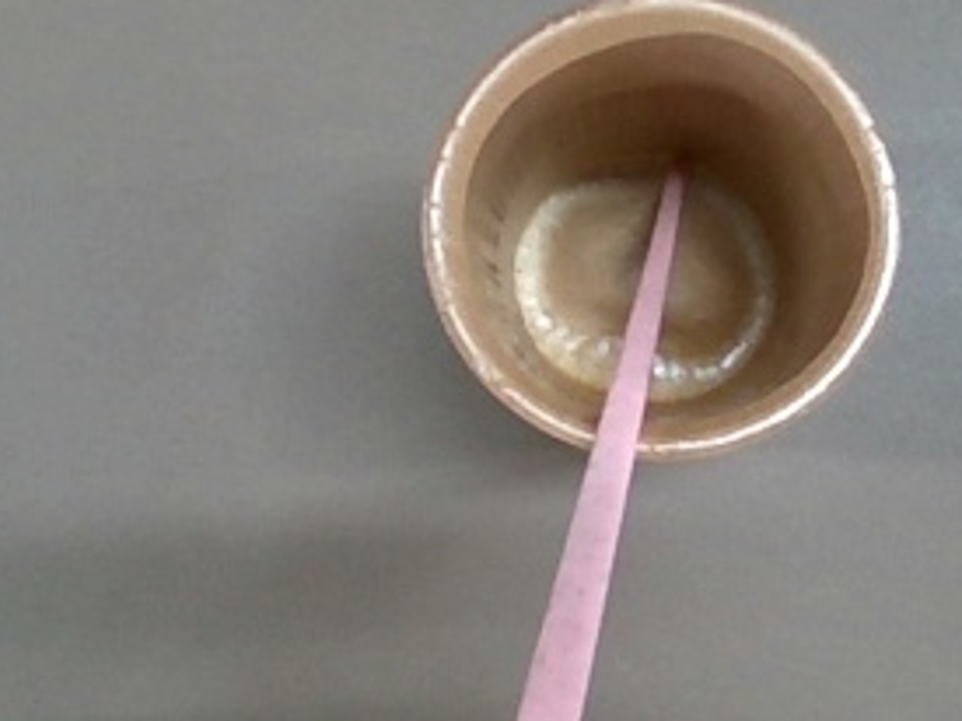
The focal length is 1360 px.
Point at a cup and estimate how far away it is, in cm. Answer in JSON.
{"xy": [638, 85], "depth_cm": 27.6}
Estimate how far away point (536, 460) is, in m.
0.35
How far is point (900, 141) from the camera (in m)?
0.36
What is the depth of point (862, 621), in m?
0.35
